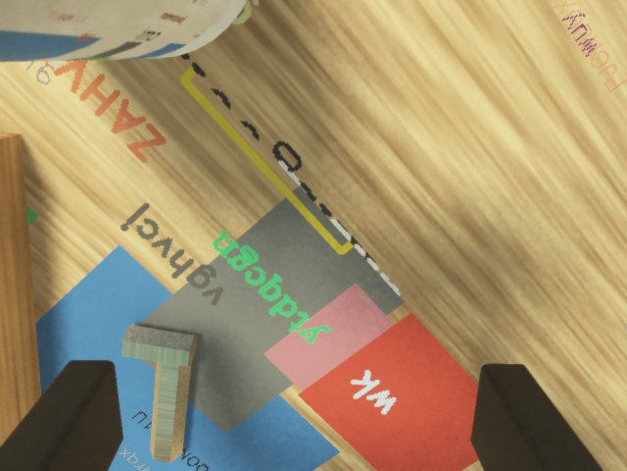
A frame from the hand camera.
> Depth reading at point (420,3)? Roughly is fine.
112 mm
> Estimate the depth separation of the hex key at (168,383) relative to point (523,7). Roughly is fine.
27 mm
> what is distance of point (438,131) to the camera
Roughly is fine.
122 mm
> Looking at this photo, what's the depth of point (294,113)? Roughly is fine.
121 mm
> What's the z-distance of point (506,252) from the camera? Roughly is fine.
132 mm
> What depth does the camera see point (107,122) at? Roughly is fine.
123 mm
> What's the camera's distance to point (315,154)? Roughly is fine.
124 mm
